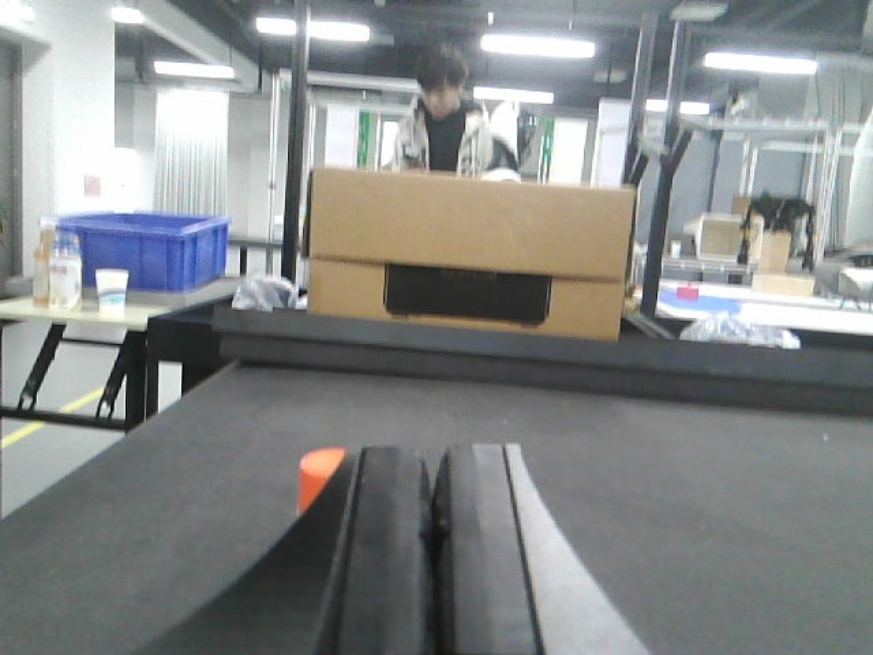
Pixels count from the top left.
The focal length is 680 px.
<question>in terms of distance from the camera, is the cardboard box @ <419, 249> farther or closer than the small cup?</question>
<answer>closer</answer>
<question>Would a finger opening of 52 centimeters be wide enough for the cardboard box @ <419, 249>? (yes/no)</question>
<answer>yes</answer>
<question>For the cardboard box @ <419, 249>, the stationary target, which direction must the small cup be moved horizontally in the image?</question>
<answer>right</answer>
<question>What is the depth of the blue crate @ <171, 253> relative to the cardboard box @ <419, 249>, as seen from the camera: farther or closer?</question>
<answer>farther</answer>
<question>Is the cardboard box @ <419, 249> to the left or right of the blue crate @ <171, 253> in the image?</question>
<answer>right</answer>
